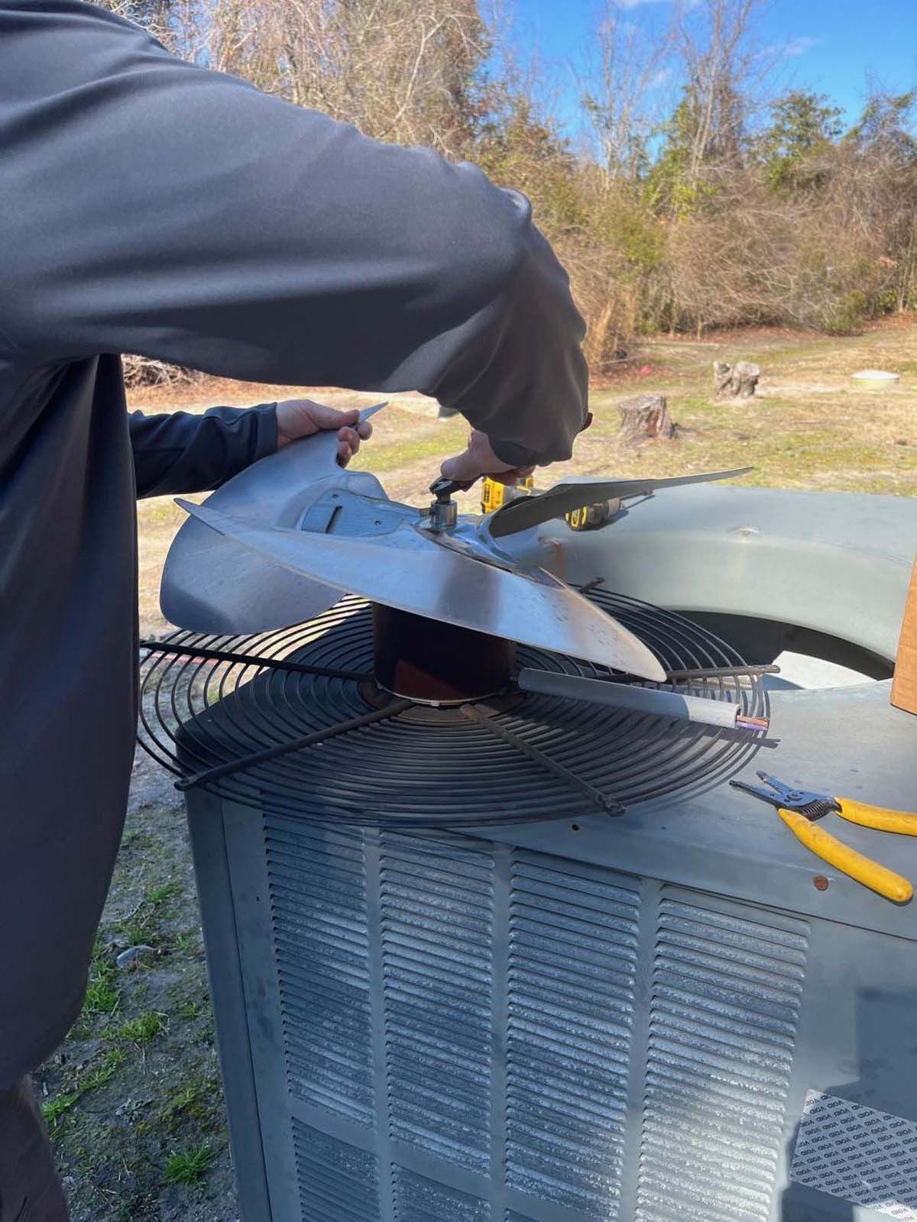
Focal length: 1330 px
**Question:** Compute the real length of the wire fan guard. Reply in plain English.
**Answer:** Judging from the image, the wire fan guard is about 0.60m long.

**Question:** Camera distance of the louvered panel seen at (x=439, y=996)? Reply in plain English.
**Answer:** The depth at the louvered panel seen at (x=439, y=996) is 1.27m.

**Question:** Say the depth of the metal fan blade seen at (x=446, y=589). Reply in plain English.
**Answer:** Looking through the camera, the metal fan blade seen at (x=446, y=589) is about 1.10m away.

